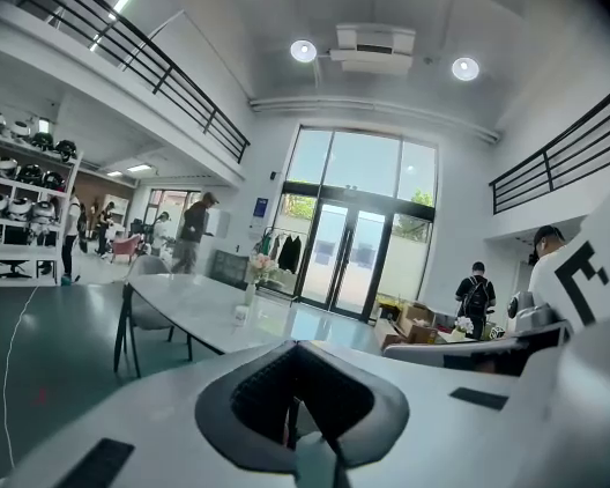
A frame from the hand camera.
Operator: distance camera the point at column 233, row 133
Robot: Approximately 3.61 meters.
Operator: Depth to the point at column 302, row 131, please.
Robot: About 4.24 meters from the camera.
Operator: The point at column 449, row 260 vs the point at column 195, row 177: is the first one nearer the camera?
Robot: yes
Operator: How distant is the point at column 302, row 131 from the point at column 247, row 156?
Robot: The distance is about 1.57 meters.
